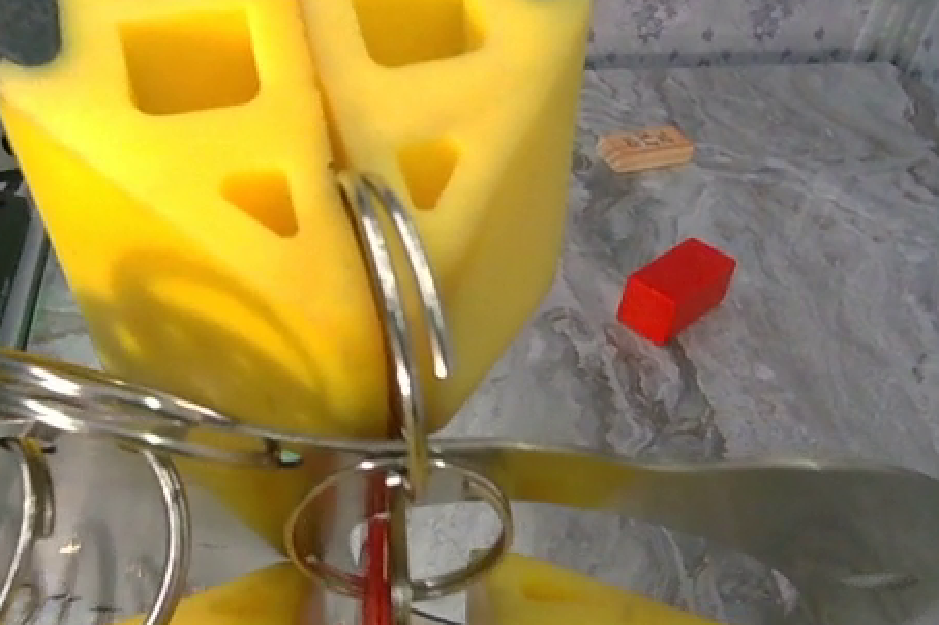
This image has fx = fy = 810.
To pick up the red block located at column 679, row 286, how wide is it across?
37 mm
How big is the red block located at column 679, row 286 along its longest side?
65 mm
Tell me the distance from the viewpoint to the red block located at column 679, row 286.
411 mm
